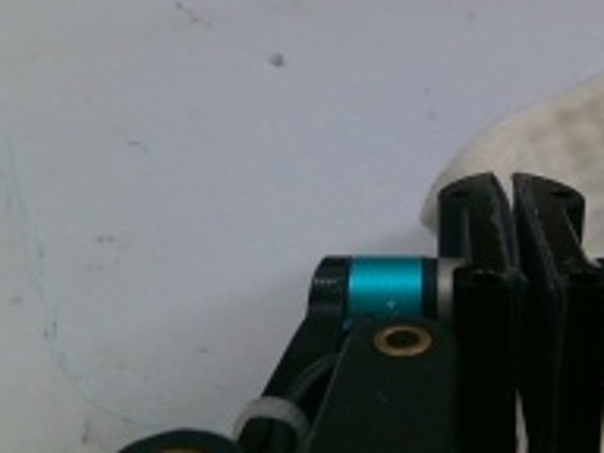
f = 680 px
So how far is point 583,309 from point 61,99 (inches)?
7.8 inches
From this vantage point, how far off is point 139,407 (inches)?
6.8 inches
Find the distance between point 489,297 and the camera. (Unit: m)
0.080 meters
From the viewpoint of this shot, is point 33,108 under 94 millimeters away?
no
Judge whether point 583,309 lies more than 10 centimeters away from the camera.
no
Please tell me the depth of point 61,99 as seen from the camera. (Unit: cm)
23.4 centimeters
